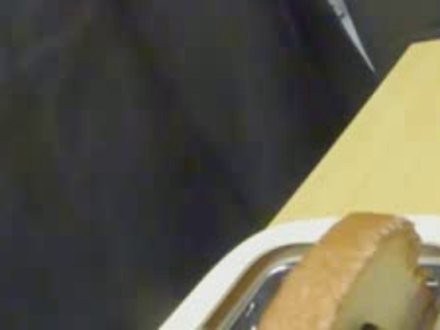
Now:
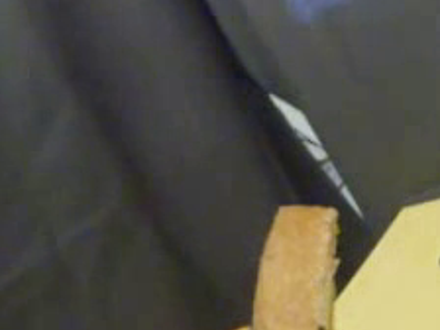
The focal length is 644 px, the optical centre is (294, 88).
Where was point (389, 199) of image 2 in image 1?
[399, 33]
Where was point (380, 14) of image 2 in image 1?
out of view
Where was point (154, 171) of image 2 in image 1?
out of view
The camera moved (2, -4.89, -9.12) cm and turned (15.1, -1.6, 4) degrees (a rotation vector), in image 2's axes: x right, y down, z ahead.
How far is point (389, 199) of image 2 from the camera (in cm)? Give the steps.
Same point in image 1: (399, 33)
Lens distortion: too large to triangulate
Depth ≈ 97.1 cm
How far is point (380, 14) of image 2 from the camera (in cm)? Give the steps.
Same point in image 1: out of view, so can't triangulate
Depth ≈ 88.2 cm
